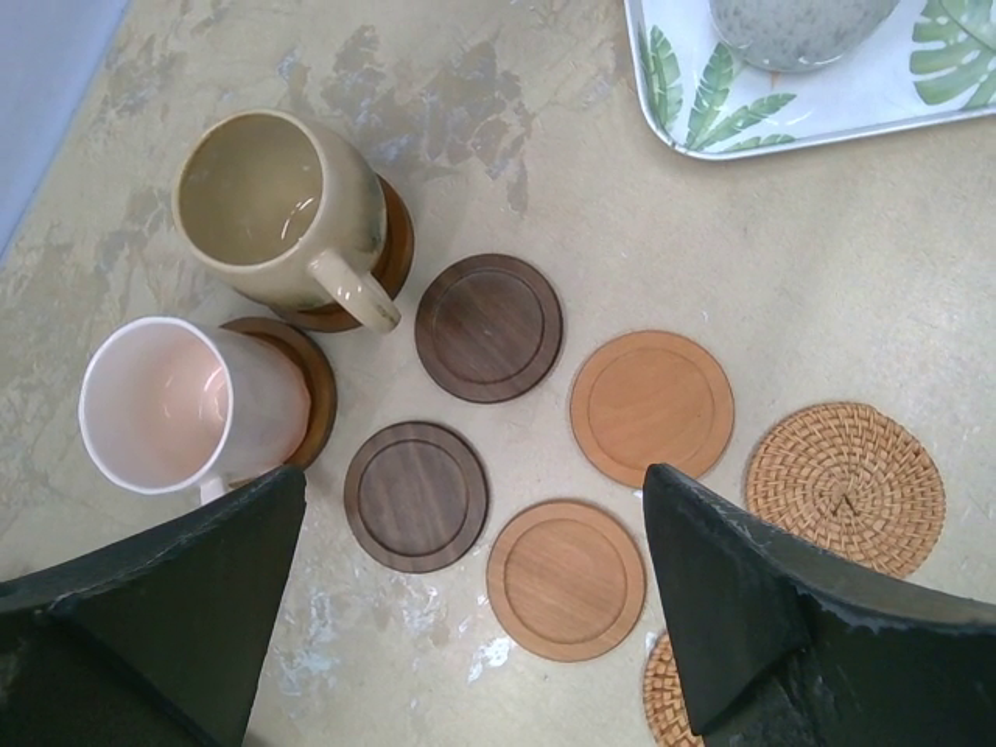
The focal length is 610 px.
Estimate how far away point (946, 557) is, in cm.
31.3
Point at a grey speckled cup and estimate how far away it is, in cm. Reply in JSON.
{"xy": [780, 35], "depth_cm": 29.9}
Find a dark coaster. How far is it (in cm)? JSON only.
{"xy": [489, 322], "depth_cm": 36.1}
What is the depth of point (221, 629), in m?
0.105
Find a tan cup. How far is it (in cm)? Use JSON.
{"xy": [277, 201], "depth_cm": 35.1}
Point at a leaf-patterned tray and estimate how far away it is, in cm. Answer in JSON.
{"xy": [922, 70], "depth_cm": 33.0}
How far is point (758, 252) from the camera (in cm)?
34.2
